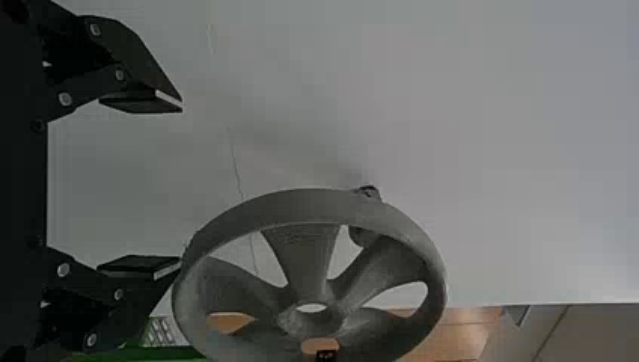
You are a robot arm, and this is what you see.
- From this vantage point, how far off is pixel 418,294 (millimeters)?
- In this image, the depth of pixel 418,294 is roughly 655 mm.
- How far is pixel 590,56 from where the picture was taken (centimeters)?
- Relative to the camera, pixel 590,56 sits at a depth of 40 cm.
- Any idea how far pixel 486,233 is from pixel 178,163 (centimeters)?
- The segment joining pixel 486,233 and pixel 178,163 has a length of 52 cm.
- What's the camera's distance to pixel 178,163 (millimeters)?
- From where the picture was taken, pixel 178,163 is about 479 mm away.
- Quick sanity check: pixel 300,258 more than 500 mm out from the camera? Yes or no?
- no
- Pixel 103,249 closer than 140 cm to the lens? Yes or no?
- yes
